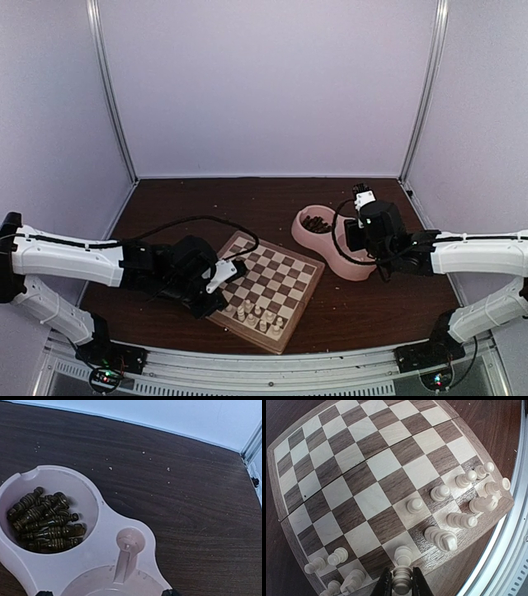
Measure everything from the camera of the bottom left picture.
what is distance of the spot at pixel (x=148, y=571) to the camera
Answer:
About 23.3 cm.
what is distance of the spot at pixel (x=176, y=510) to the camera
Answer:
About 36.3 cm.
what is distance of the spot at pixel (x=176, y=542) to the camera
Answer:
About 32.5 cm.
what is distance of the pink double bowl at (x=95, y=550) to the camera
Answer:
About 23.2 cm.
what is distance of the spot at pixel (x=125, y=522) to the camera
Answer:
About 26.3 cm.
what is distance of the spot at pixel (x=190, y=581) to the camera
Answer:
About 29.0 cm.
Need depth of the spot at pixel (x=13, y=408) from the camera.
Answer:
That's 43.4 cm.
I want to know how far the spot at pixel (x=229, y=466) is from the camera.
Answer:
I'd say 49.1 cm.
